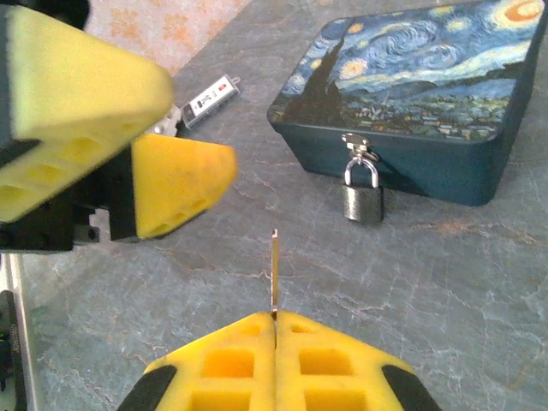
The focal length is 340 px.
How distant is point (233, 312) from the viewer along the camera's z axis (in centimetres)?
28.4

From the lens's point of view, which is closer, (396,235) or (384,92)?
(384,92)

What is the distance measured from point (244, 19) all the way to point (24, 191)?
60.0 cm

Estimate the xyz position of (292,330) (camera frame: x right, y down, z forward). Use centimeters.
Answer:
(0.4, 3.1, 8.0)

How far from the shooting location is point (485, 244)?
0.729 ft

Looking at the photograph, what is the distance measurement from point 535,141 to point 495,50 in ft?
0.27

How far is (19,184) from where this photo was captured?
0.301ft

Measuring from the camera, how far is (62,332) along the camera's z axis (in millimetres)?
369

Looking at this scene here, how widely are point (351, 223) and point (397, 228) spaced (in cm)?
3.8

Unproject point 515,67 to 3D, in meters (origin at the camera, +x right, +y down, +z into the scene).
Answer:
(0.141, -0.080, 0.196)

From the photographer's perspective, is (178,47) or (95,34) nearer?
(95,34)

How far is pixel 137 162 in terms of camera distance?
0.17 meters

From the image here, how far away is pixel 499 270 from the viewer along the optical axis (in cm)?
21.1

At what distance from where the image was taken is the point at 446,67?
220mm

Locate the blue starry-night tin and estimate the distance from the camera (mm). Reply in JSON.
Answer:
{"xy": [419, 94], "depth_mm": 218}

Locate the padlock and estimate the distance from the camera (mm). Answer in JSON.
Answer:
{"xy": [362, 197], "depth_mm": 257}

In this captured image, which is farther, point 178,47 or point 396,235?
point 178,47

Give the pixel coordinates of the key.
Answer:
[275, 270]

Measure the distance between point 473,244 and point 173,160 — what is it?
20.1cm

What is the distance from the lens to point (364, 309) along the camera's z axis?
0.24 meters
